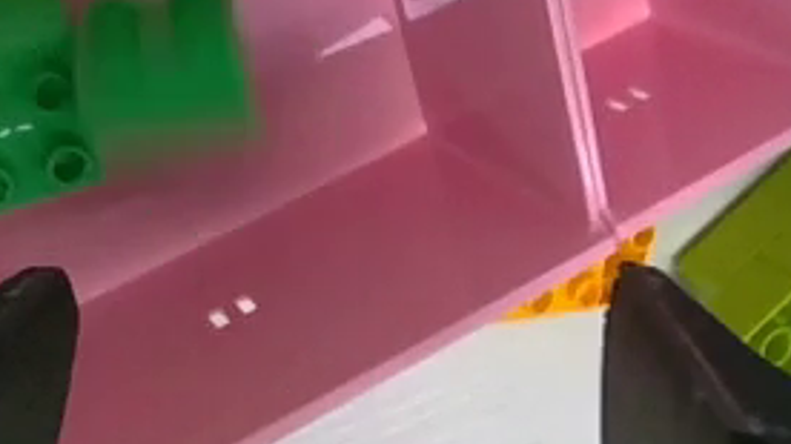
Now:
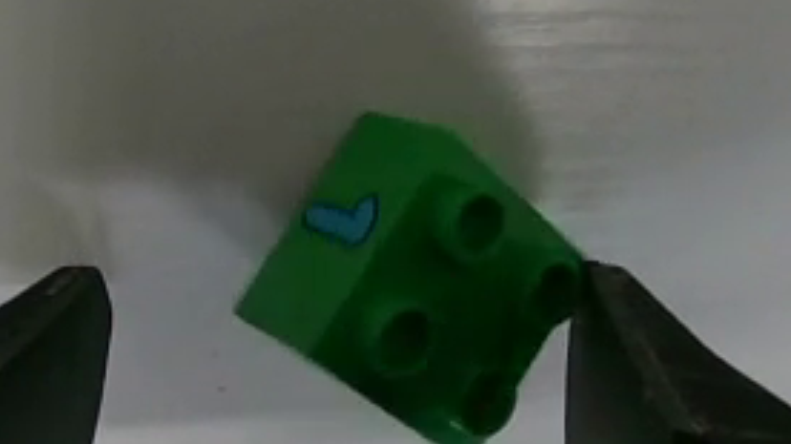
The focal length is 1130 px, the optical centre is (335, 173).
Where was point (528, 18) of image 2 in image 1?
out of view
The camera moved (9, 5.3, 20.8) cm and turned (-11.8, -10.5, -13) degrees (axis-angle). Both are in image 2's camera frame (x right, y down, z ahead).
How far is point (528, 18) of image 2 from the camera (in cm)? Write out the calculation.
In image 1: out of view, so can't triangulate
Depth by eye ~ 14.4 cm
